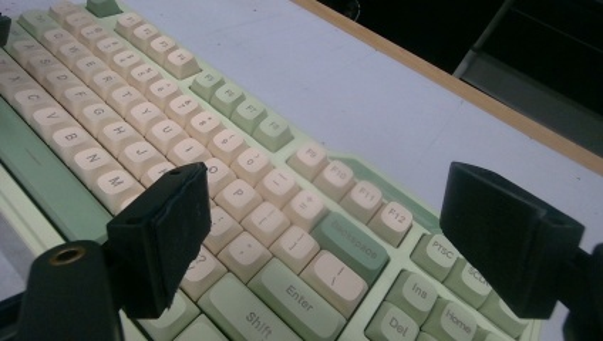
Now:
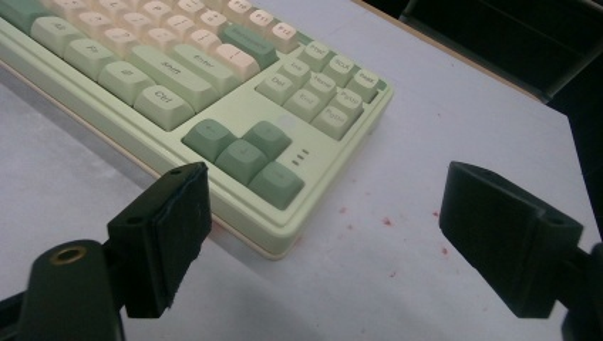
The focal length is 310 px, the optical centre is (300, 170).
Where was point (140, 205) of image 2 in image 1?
on the gripper
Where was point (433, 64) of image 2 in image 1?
[554, 181]
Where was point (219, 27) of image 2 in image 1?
[315, 220]
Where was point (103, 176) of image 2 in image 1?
out of view
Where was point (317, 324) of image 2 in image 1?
out of view
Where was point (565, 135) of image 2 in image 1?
out of view
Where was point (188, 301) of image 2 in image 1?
out of view
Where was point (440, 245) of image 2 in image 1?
out of view
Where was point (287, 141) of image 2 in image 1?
out of view
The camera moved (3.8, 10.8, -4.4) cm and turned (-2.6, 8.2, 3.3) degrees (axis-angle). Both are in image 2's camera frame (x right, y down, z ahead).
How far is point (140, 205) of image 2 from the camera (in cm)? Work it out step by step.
Same point in image 1: it moves with the camera, so can't triangulate
Depth ~ 7.0 cm
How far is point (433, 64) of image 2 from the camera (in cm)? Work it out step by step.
Same point in image 1: (554, 181)
Lens distortion: small
Corrected for the turn = (554, 181) rotated by (2.6, -8.2, -3.3) degrees = (487, 154)
Shift in y = 154 - 64 = 90 px
Pixels from centre = 154 - 170 = -16 px
Depth = (focal length * move down - pixels from centre * move ahead) / shift = (310 * 10.8 - (-16) * (-4.4)) / 90 = (3348 - 70.4) / 90 = 3277.6 / 90 = 36.4 cm
